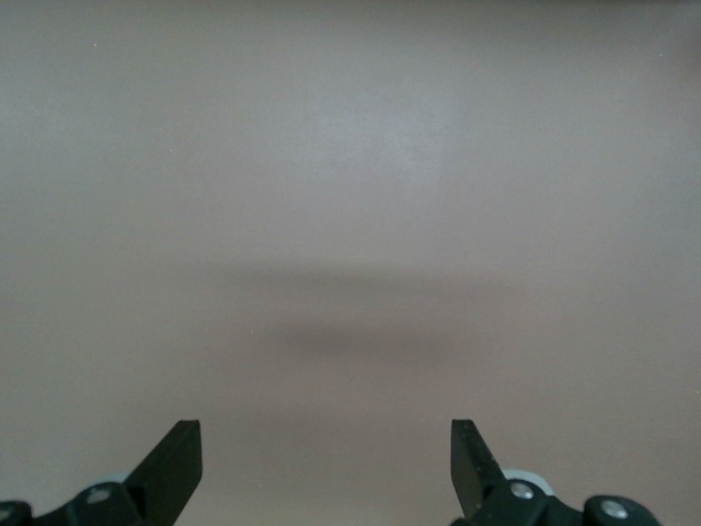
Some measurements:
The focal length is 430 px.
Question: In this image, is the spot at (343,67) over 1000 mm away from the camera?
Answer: no

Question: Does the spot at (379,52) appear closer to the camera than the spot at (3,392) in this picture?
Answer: yes

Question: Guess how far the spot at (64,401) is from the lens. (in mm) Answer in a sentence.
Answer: The distance from the camera to the spot at (64,401) is 672 mm.

